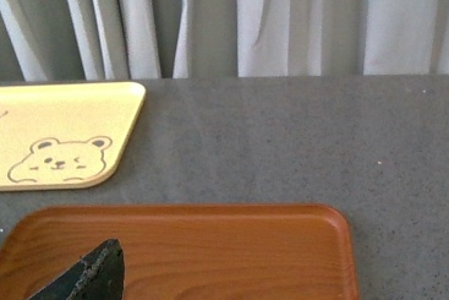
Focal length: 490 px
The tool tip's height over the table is 24.3cm.
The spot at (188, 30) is 7.4cm above the table.
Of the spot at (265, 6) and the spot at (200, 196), the spot at (265, 6) is higher.
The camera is 31.9cm above the table.
